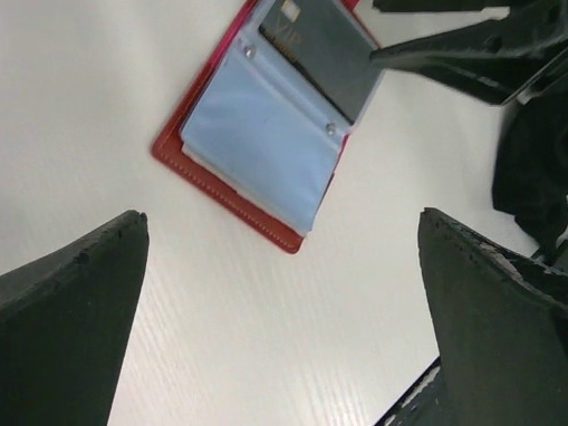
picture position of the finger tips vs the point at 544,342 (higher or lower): Higher.
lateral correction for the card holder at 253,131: Left.
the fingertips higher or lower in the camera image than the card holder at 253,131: Lower.
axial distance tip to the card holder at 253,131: 95 mm.
